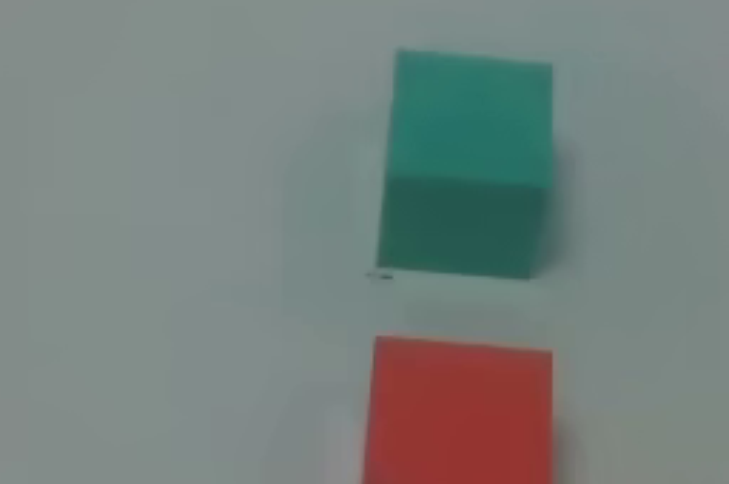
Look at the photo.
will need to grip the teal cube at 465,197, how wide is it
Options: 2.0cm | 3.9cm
3.9cm
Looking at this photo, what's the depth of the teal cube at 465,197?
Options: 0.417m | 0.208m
0.417m
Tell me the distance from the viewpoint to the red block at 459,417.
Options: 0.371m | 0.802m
0.371m
